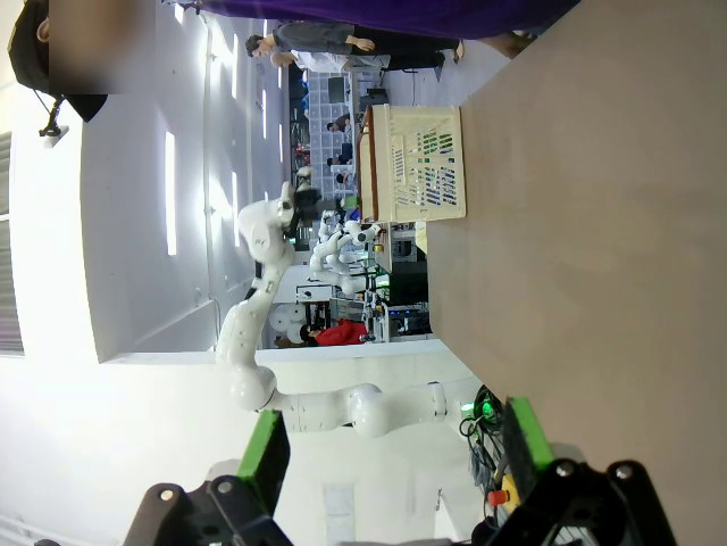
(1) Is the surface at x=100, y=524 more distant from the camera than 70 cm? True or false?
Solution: True
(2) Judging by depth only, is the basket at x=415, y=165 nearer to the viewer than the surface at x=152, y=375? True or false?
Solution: True
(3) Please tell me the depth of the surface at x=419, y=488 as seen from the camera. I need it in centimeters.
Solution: The depth of the surface at x=419, y=488 is 151.1 cm.
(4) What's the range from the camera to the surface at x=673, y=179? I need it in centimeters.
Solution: The distance between the lens and the surface at x=673, y=179 is 27.1 cm.
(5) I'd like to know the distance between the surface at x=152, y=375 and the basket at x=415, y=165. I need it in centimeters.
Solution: Taking depth into account, the surface at x=152, y=375 and the basket at x=415, y=165 are 135.8 cm apart.
